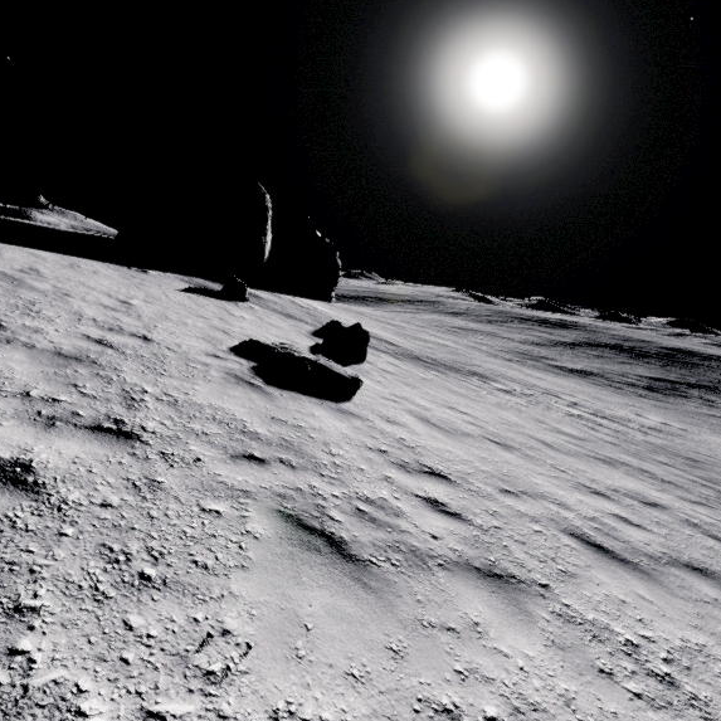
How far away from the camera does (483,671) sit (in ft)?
9.11

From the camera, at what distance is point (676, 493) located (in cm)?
1010

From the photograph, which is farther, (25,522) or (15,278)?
(15,278)

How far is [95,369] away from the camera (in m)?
5.49

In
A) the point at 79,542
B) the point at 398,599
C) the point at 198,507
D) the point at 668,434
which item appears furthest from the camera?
the point at 668,434

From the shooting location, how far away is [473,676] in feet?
8.88

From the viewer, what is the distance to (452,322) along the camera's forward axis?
5343cm

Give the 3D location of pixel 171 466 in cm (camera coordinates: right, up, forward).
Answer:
(-176, -98, 384)

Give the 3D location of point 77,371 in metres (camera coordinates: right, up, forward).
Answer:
(-3.62, -0.14, 5.23)

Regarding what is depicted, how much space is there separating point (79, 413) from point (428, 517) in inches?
154

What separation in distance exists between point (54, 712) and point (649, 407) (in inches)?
1175

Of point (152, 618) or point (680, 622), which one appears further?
point (680, 622)

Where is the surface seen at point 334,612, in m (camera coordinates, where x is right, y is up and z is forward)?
(-0.18, -1.72, 2.83)

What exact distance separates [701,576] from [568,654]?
402 cm

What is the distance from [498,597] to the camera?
3.65 m

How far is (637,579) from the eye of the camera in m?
4.99

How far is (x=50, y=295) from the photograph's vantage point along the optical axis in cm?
854

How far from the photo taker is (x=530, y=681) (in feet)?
9.28

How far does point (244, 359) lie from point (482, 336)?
1492 inches

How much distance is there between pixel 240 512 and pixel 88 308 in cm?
716

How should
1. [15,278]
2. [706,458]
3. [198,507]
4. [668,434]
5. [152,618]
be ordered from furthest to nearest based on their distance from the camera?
1. [668,434]
2. [706,458]
3. [15,278]
4. [198,507]
5. [152,618]

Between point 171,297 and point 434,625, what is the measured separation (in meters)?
12.7
